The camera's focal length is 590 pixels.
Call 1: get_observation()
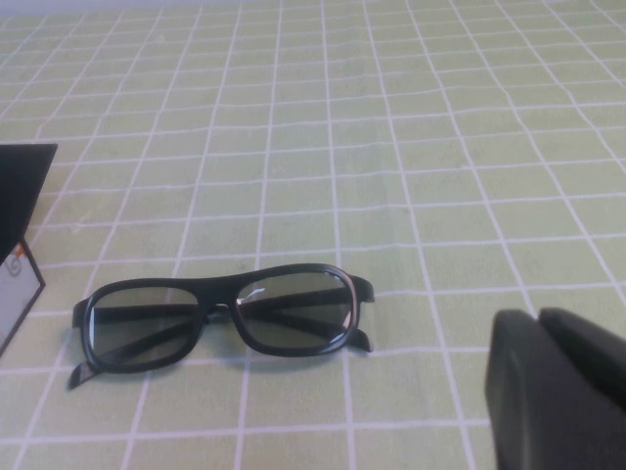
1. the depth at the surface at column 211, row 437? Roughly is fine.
269 millimeters
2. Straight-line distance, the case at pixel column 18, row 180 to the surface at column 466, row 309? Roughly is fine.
262 millimeters
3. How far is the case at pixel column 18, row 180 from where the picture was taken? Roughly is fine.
343 millimeters
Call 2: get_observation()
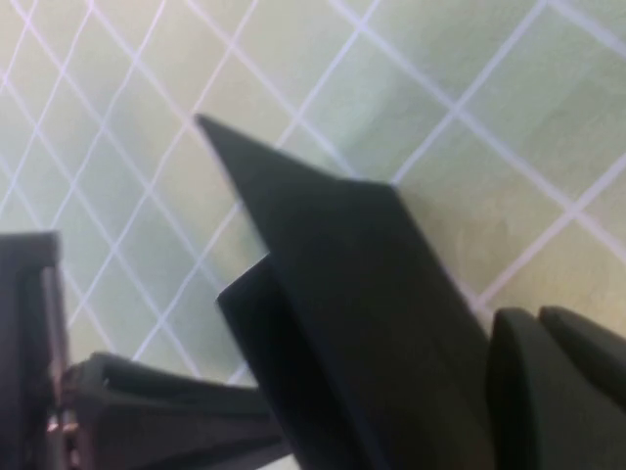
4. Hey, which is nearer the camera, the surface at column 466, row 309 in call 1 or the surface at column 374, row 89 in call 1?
the surface at column 466, row 309 in call 1
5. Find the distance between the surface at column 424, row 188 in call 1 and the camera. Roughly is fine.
404 millimeters
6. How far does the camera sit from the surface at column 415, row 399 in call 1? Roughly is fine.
274 millimeters
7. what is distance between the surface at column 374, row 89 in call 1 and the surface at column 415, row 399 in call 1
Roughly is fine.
329 millimeters
